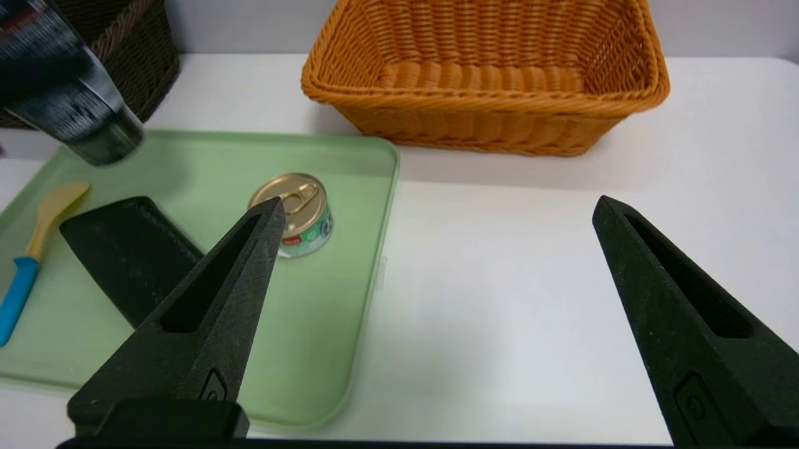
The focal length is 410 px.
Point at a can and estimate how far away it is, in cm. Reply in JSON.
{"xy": [298, 188], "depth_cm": 34.0}
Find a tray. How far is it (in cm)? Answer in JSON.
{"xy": [198, 170], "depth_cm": 41.6}
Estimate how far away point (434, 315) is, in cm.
30.3
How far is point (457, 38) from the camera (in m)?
0.448
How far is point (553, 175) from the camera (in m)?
0.371
